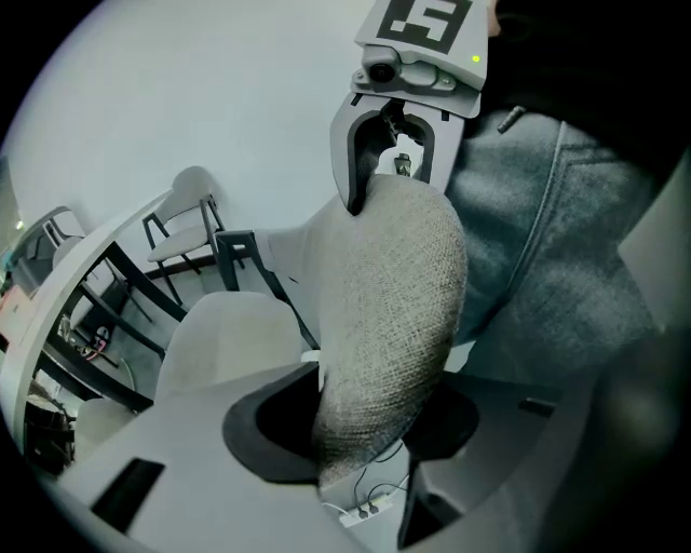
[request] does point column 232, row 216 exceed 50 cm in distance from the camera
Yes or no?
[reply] yes
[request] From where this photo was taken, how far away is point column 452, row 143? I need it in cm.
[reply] 8.2 cm
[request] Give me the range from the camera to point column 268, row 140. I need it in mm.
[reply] 798 mm
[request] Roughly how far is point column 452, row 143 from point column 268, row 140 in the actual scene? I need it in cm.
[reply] 121.7 cm
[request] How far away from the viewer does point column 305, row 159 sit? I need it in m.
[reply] 0.962 m
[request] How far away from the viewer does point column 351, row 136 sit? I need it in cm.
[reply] 10.7 cm
